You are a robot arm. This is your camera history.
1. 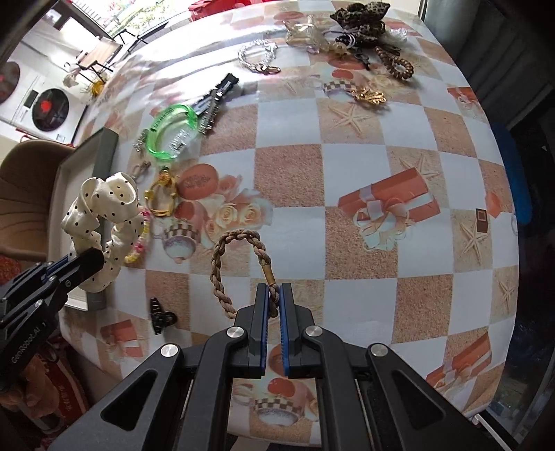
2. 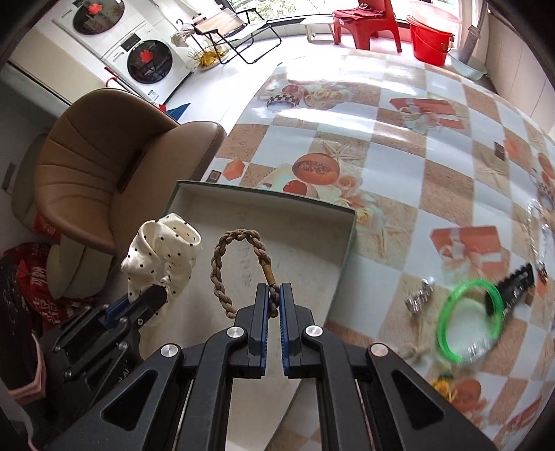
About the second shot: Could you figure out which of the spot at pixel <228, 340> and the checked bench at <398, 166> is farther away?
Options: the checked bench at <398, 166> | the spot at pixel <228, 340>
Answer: the checked bench at <398, 166>
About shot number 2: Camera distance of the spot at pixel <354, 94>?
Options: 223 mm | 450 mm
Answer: 223 mm
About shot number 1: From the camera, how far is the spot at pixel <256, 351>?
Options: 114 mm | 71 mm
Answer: 71 mm
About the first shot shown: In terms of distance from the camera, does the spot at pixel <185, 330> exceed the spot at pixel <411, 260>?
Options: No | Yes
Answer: Yes
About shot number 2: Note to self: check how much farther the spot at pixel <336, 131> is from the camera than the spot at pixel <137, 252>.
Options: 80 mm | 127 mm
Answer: 80 mm
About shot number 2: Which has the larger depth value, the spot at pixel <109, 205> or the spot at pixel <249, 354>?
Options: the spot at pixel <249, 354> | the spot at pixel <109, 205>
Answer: the spot at pixel <109, 205>
